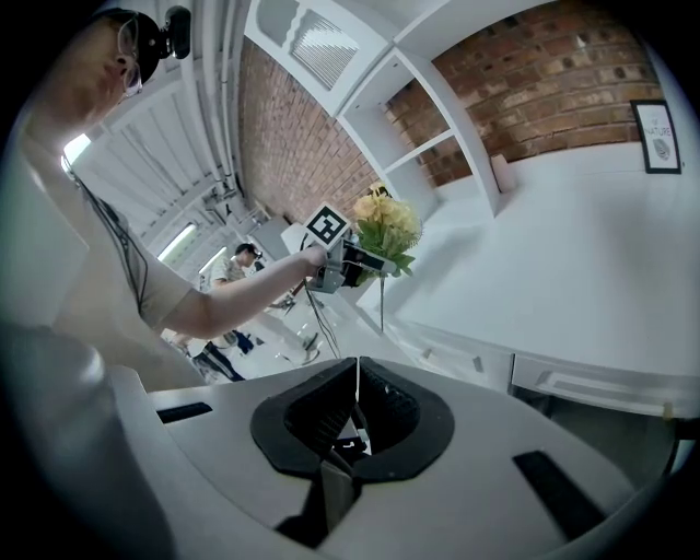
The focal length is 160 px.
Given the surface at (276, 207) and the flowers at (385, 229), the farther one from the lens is the surface at (276, 207).
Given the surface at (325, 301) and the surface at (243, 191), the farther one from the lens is the surface at (243, 191).
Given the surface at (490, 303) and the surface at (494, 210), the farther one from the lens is the surface at (494, 210).
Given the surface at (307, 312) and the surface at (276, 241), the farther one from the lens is the surface at (307, 312).
